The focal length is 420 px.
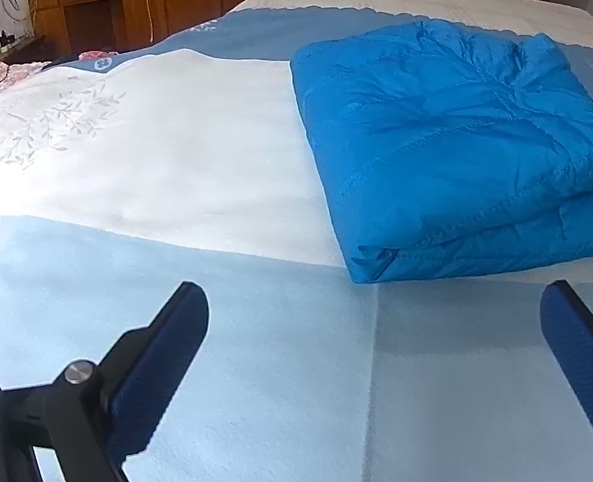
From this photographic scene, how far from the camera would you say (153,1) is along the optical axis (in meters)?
1.824

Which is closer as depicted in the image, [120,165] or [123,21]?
[120,165]

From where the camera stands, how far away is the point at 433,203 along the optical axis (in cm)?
20.6

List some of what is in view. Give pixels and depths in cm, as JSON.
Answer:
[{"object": "bright blue quilted jacket", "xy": [460, 143], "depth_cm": 21.5}, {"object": "bed", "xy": [171, 150], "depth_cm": 35.7}]

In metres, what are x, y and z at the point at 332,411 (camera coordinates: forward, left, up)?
(0.193, -0.015, -0.086)

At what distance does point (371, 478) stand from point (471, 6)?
937 mm

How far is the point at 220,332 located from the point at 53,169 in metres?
0.250

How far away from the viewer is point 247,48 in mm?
532

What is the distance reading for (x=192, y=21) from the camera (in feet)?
6.174

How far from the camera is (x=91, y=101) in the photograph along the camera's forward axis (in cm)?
44.1

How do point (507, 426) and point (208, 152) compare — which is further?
point (208, 152)

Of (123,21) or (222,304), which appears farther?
(123,21)

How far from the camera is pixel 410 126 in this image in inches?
9.36

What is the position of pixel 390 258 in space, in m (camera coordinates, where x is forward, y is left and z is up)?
(0.222, -0.051, -0.010)

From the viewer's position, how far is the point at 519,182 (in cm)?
20.0

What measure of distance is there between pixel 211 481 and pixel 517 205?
21.5cm

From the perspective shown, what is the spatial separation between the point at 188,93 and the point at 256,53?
0.139 meters

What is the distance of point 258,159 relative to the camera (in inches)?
13.60
